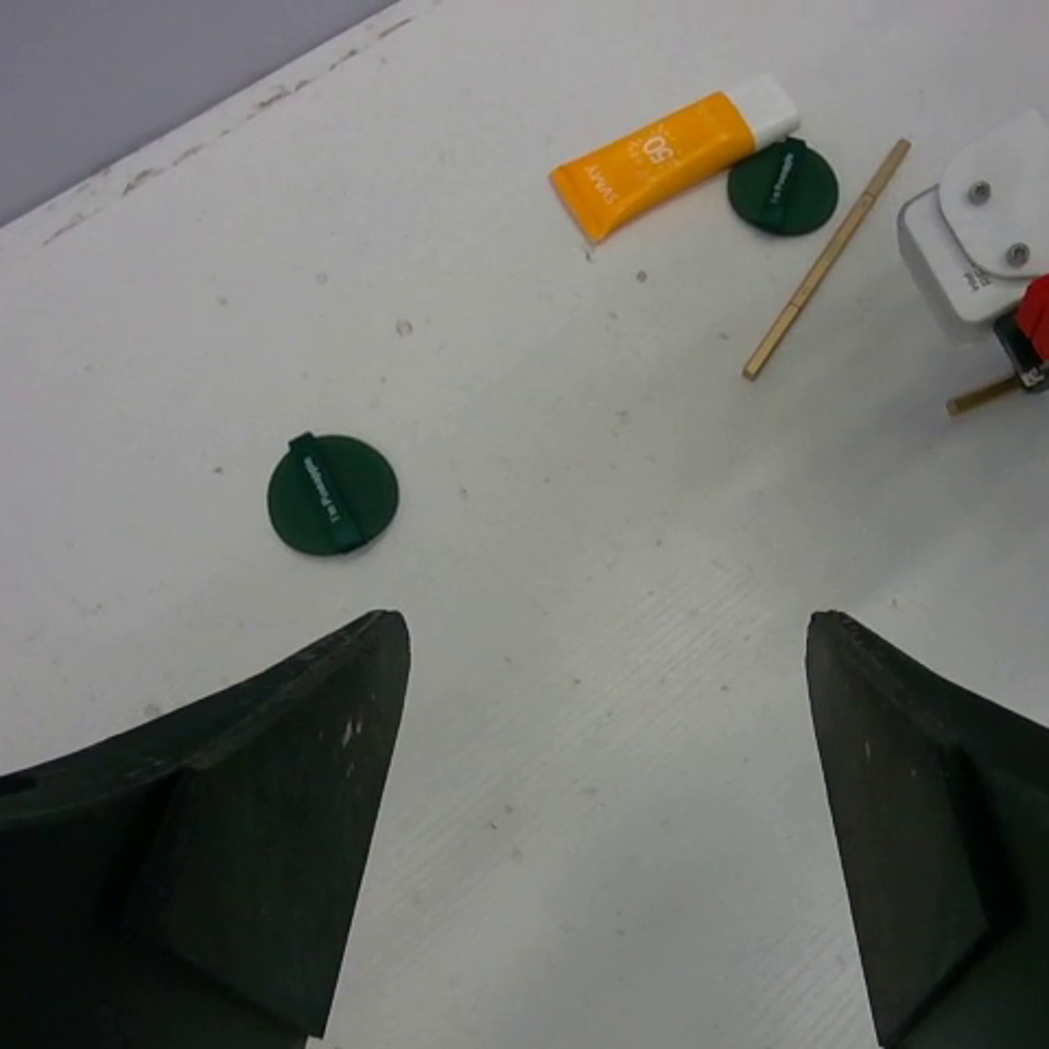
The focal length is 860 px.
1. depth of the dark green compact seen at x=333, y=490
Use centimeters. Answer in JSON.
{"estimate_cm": 33.8}
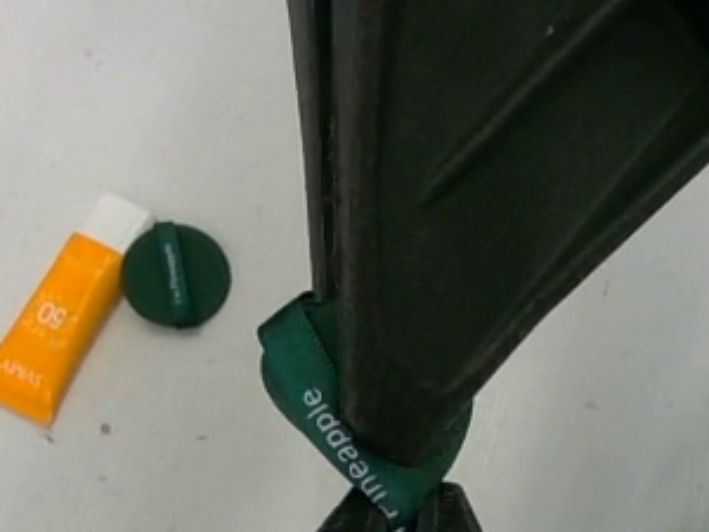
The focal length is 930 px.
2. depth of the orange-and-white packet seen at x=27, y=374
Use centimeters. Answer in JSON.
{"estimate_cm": 43.7}
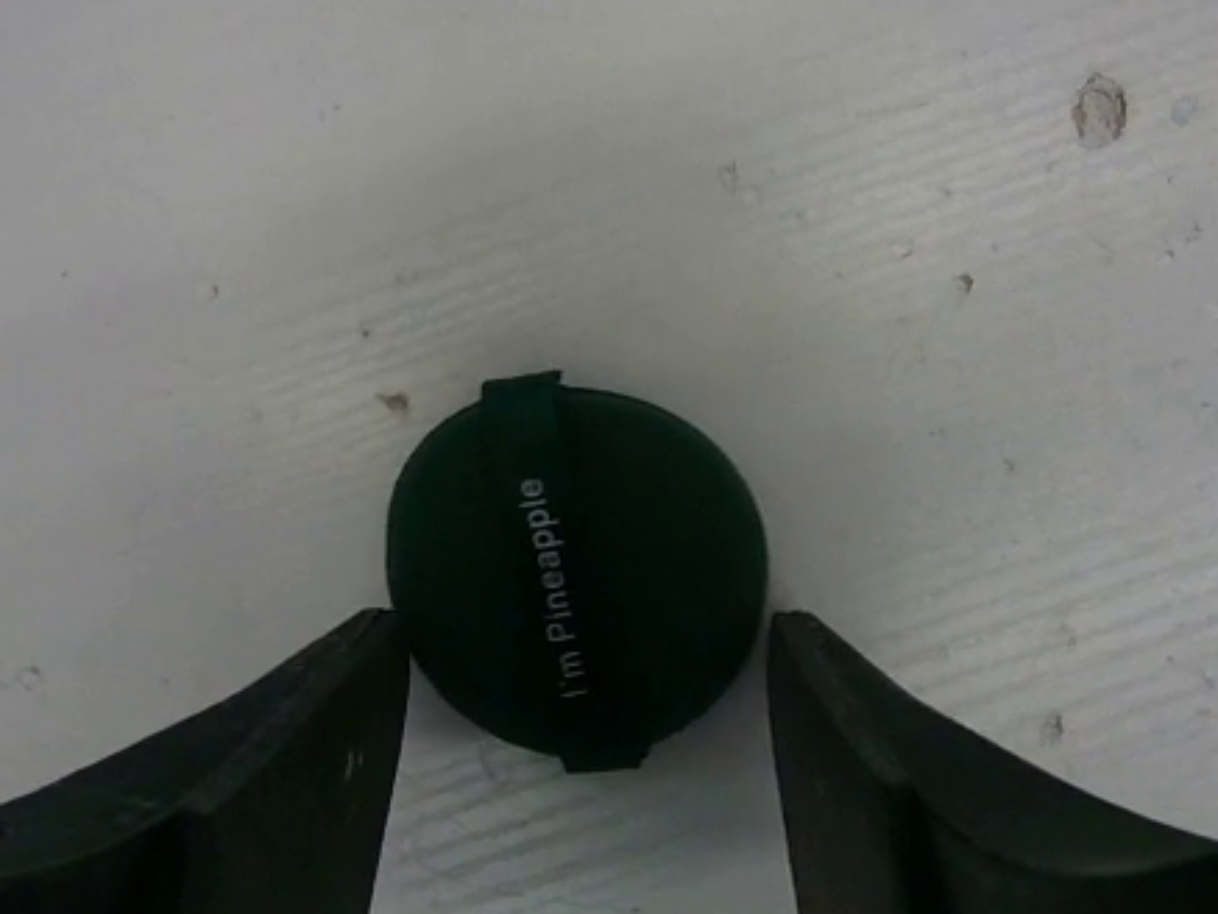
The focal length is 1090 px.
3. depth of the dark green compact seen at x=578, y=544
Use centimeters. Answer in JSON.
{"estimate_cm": 13.9}
